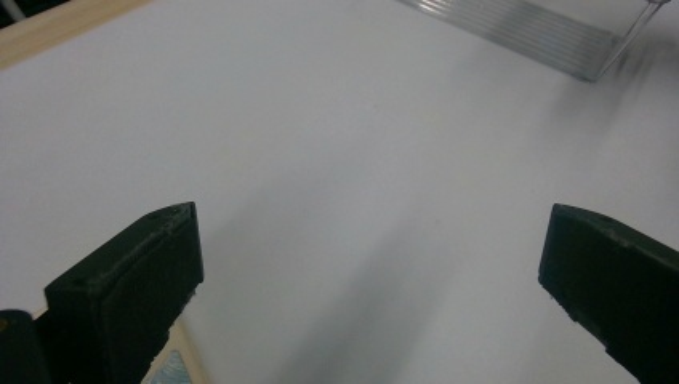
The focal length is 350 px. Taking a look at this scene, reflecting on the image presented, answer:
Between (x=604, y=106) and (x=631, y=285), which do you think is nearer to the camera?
(x=631, y=285)

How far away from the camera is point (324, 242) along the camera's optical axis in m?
0.21

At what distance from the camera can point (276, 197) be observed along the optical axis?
0.741 ft

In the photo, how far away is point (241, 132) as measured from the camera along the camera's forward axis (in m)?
0.25

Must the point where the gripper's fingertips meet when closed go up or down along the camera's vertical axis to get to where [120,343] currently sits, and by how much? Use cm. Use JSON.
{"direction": "down", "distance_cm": 1.9}

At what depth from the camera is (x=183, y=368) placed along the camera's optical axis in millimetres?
164

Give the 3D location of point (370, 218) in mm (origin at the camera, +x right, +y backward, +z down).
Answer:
(20, -222, 17)

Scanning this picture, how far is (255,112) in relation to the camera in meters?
0.27

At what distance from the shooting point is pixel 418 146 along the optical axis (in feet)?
0.84

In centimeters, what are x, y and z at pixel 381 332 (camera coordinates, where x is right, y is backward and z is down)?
(2.2, -18.5, 7.5)

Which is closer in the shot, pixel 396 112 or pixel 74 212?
pixel 74 212

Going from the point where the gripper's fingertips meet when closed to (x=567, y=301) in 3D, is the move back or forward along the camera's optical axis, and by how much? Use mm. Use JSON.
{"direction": "back", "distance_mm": 37}

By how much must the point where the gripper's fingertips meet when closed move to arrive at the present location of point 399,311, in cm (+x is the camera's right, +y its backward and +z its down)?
(2.3, -7.8, 5.8)

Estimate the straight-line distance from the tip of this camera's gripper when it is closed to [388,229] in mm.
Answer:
108

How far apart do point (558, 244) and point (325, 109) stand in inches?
8.51

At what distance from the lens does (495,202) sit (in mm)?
234

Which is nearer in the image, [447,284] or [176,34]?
[447,284]

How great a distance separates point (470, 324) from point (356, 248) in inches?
2.96

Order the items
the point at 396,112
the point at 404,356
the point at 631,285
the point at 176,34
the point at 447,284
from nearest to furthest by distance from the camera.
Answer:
1. the point at 631,285
2. the point at 404,356
3. the point at 447,284
4. the point at 396,112
5. the point at 176,34

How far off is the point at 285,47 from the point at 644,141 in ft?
1.00

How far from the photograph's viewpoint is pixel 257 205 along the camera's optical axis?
0.22m

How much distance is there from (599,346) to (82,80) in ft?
1.30

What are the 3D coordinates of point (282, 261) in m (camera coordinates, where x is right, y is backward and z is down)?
(-0.033, -0.203, 0.040)

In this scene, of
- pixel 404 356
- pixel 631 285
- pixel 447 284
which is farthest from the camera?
pixel 447 284

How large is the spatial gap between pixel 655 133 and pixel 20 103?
492 mm

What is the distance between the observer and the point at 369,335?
7.24 inches

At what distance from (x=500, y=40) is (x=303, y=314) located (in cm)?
30.9
